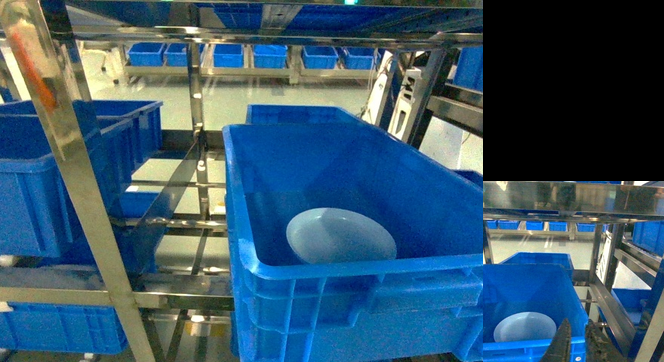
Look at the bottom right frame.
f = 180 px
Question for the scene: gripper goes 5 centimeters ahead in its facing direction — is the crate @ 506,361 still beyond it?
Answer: yep
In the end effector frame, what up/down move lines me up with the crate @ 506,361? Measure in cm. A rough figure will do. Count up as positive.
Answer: -17
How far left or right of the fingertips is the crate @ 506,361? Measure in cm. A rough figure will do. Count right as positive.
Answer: -9
